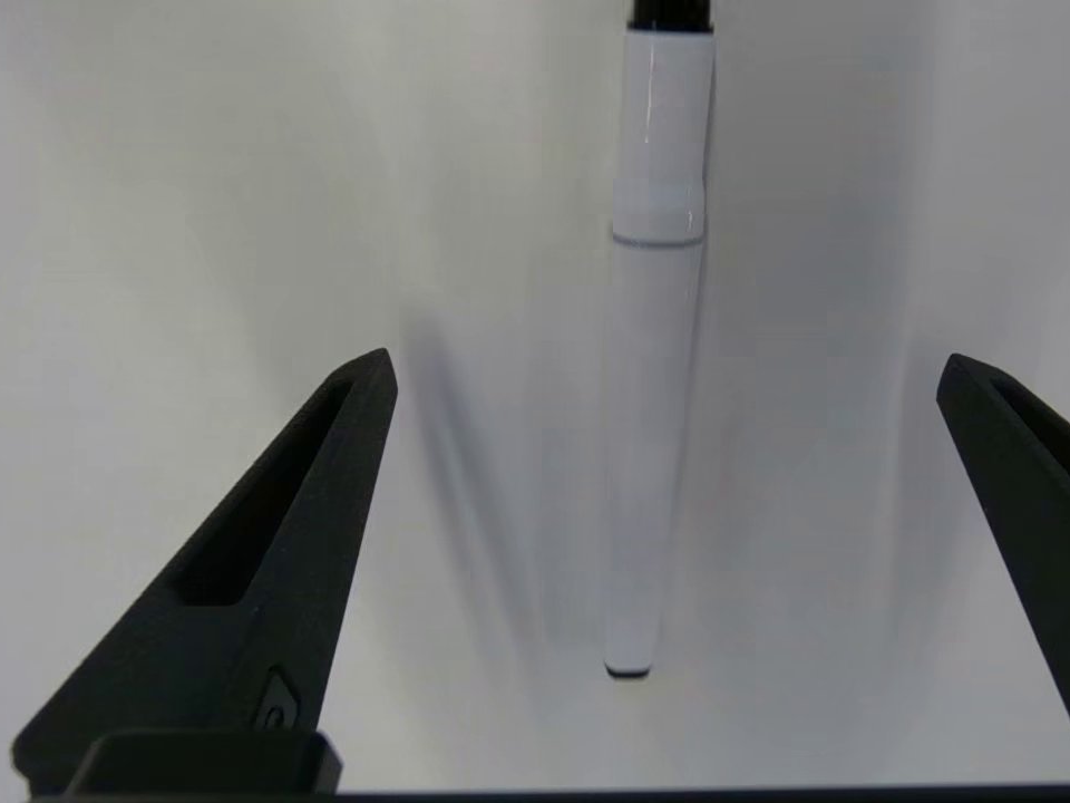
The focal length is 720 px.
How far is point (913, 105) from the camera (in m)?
0.124
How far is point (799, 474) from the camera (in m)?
0.169
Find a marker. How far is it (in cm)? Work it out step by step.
Position in the image: (654, 446)
Endpoints: (610, 335), (695, 340)
Span in the image = √((695 − 610)² + (340 − 335)²) = 85 px
Real span ≈ 1.7 cm
Depth = focal length × real span ÷ span in the image = 720 × 1.7 ÷ 85 = 14.4 cm
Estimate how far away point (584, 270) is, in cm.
14.0
